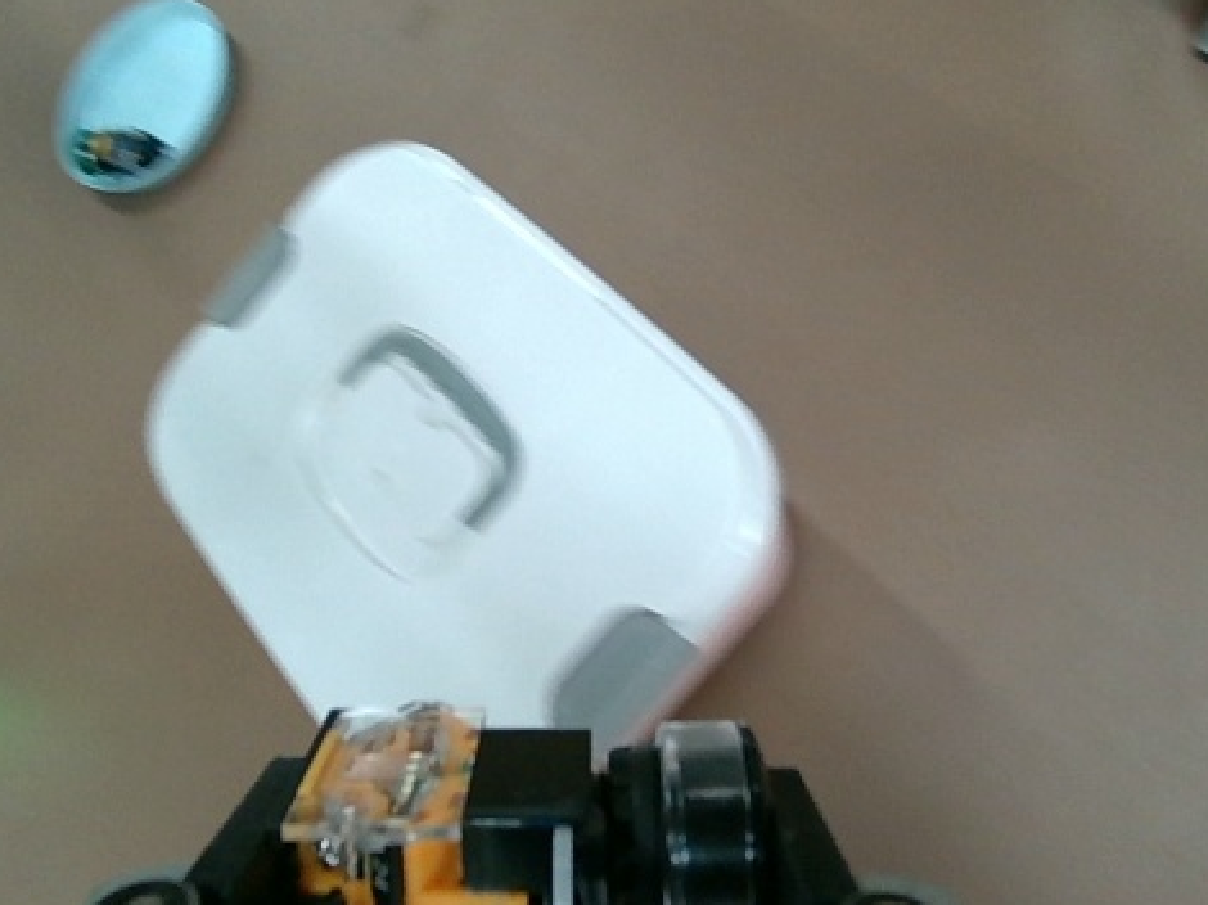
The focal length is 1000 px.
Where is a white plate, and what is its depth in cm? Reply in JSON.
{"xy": [155, 70], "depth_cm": 84.1}
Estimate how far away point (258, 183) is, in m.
0.787
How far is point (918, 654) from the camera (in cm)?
50.9
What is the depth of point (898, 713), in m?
0.506
